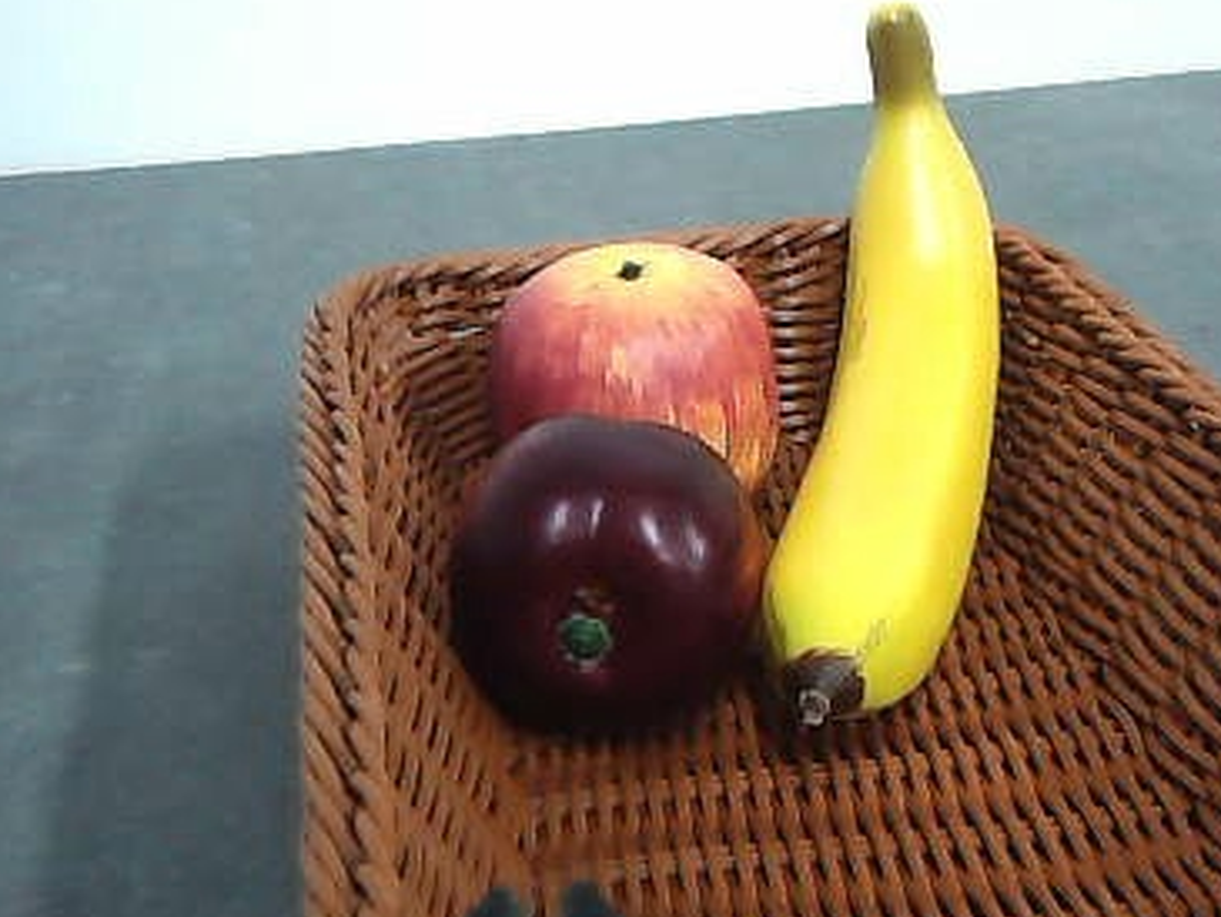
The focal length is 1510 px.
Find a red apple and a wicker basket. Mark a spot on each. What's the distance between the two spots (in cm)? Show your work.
Red apple: pixel (633, 346), depth ≈ 34.0 cm
Wicker basket: pixel (1122, 771), depth ≈ 30.1 cm
Offset in the image plane ≈ 13.0 cm
Depth offset = 34.0 − 30.1 = 3.9 cm
Distance = √(offset in the image plane² + depth offset²) = √(13.0² + 3.9²) = 13.6 cm
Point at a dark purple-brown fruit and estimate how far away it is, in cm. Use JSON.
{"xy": [607, 567], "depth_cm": 28.8}
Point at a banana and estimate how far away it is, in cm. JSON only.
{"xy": [894, 366], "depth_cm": 34.9}
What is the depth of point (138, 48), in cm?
66.3
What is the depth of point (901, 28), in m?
0.382
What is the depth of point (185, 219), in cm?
63.2
